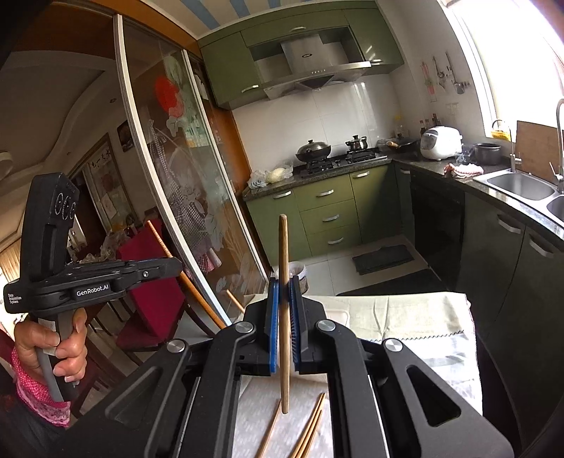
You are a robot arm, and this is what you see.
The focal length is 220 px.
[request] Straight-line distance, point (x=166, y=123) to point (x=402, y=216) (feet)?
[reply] Around 6.1 feet.
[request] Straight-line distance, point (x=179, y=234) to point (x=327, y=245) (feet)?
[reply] Around 4.4 feet.
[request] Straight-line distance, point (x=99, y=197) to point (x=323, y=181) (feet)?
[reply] Around 11.0 feet.
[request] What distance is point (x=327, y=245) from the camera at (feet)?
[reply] I'd say 6.2 feet.
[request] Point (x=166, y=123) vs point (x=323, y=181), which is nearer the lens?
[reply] Point (x=166, y=123).
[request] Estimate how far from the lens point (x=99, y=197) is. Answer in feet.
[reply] Its depth is about 8.3 feet.
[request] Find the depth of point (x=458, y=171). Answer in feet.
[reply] Estimated at 2.5 feet.
